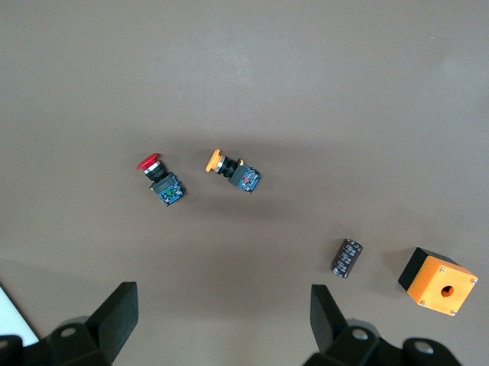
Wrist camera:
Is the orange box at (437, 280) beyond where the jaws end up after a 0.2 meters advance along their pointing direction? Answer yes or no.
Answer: yes
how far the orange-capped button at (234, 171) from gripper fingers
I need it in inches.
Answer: 11.6
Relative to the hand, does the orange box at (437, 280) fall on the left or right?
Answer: right
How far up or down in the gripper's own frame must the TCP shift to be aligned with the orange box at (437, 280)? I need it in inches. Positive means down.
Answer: +5.0
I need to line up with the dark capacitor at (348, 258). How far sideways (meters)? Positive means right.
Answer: +0.184
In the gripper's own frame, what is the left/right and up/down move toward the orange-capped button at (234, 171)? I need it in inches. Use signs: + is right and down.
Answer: (-0.2, -1.8)
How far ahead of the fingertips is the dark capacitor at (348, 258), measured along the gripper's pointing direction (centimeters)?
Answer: 31.8
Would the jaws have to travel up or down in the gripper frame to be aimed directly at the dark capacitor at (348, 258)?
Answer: down
